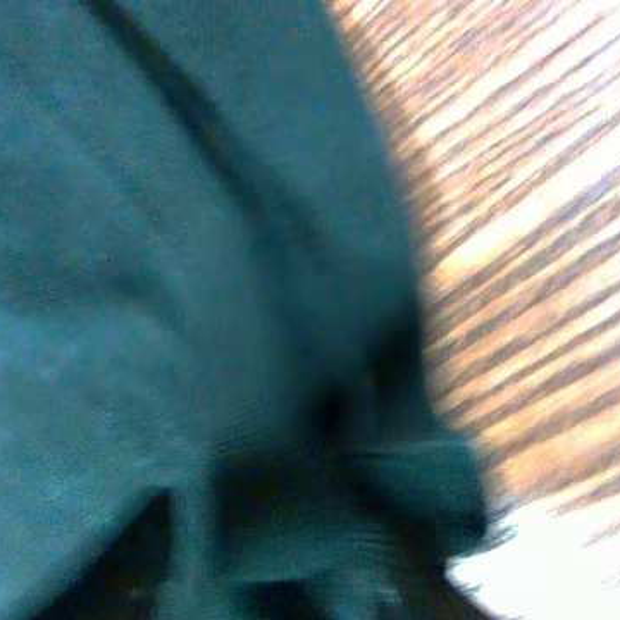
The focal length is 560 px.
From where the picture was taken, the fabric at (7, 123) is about 10 centimeters away.
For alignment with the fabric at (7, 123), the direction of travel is left.
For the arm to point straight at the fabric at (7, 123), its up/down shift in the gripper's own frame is 6 centimeters up.
